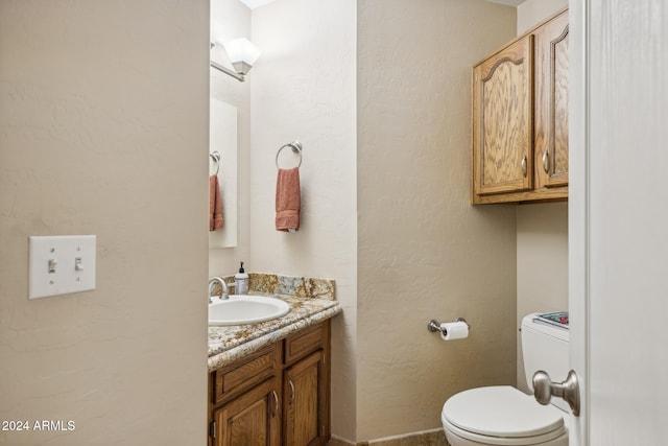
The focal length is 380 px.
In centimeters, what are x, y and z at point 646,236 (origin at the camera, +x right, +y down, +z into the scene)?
(34, 1, 41)

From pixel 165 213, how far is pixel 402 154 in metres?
1.36

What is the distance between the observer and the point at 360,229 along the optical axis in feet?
6.10

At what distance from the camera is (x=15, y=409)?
62 centimetres

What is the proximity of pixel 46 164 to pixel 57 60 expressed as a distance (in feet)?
0.60

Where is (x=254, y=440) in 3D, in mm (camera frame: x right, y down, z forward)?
(-290, 788, 1384)

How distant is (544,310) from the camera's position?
2.03 metres

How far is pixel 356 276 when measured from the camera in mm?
1854

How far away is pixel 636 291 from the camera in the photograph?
43 cm

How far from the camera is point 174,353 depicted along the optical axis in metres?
0.88

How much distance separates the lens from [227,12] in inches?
79.7

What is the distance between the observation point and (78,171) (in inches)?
27.4

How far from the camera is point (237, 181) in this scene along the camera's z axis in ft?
6.89

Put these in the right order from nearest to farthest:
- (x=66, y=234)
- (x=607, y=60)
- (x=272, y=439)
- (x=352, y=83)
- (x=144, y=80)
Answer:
(x=607, y=60) → (x=66, y=234) → (x=144, y=80) → (x=272, y=439) → (x=352, y=83)

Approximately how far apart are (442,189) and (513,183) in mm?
350

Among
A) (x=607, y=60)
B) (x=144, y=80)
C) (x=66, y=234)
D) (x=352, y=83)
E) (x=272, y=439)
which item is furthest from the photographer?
(x=352, y=83)

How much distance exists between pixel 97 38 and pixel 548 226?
207cm

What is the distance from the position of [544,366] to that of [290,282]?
126cm

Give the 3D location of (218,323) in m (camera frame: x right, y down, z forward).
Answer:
(-0.41, 0.36, 1.37)

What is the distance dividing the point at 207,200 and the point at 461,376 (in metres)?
1.76

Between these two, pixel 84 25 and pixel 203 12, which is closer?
pixel 84 25

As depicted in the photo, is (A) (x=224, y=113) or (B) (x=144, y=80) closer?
(B) (x=144, y=80)

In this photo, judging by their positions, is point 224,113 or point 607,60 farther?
point 224,113
